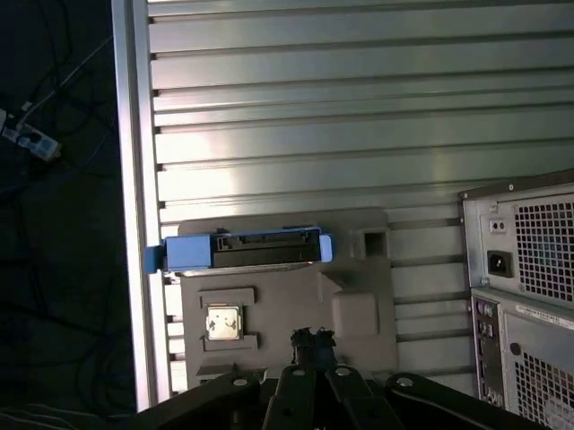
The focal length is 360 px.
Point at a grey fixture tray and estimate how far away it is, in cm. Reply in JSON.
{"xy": [360, 304], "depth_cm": 22.9}
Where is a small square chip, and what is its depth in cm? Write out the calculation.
Pixel: (222, 323)
Opposite edges: (205, 322), (243, 322)
Span in pixels = 243 - 205 = 38 px
True span ≈ 3.7 cm
Distance from the camera = focal length · true span / span in pixels = 360 · 3.7 / 38 = 35.1 cm
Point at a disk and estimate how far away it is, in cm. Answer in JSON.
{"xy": [241, 248], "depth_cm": 21.8}
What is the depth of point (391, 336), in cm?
36.9
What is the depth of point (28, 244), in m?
1.145
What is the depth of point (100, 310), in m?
1.157
